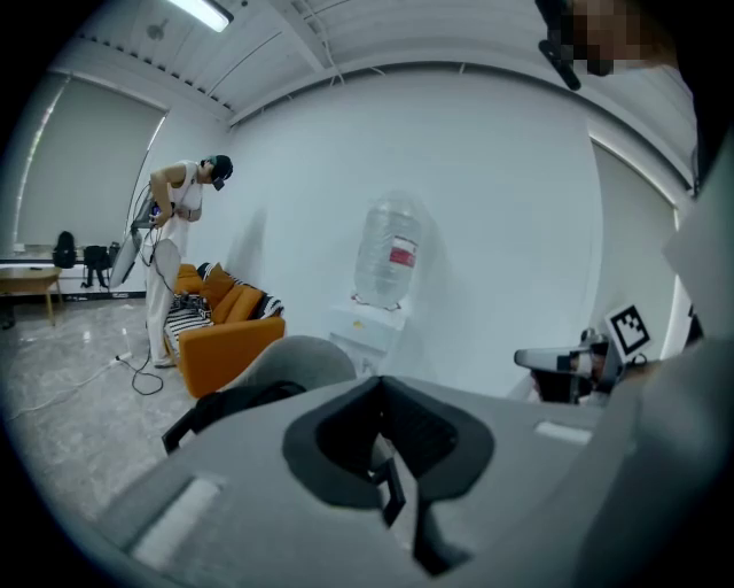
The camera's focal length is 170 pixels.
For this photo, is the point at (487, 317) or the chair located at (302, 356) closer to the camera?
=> Should be the chair located at (302, 356).
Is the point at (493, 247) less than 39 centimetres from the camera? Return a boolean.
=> False
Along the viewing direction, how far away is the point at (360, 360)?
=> The camera is 66.4 centimetres from the point at (360, 360).
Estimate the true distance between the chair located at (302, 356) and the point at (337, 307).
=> It comes to 25.4 centimetres.
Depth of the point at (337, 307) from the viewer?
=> 67.6 centimetres.
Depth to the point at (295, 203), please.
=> Its depth is about 109.7 centimetres.
